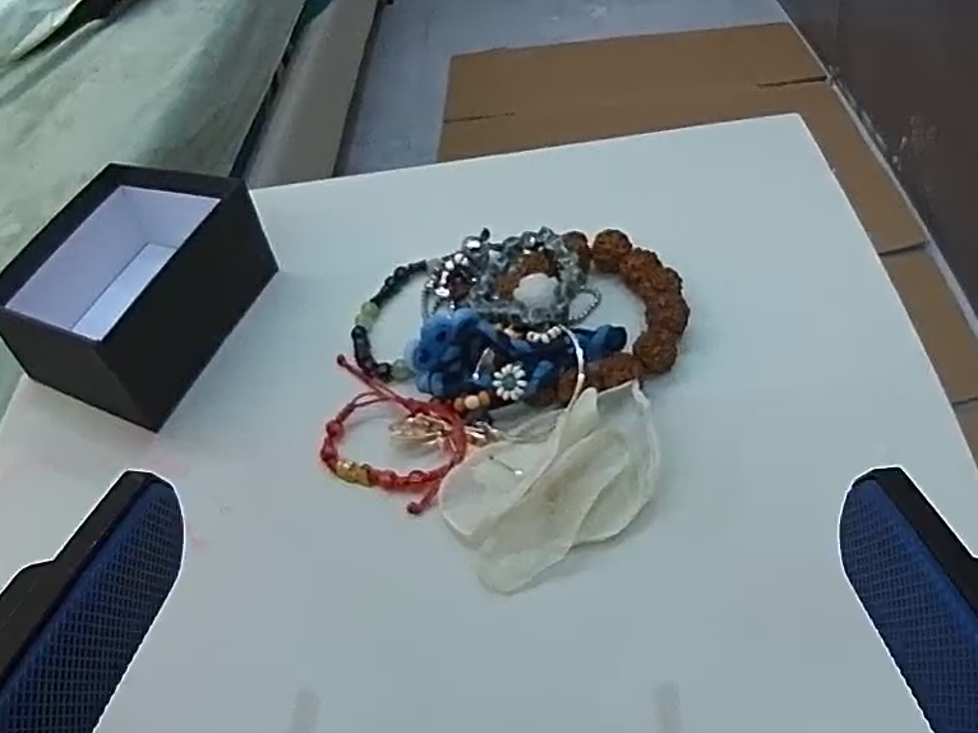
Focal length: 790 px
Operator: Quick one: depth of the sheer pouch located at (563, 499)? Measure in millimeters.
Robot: Approximately 265 mm
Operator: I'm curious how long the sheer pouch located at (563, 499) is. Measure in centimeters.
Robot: Approximately 8.2 cm
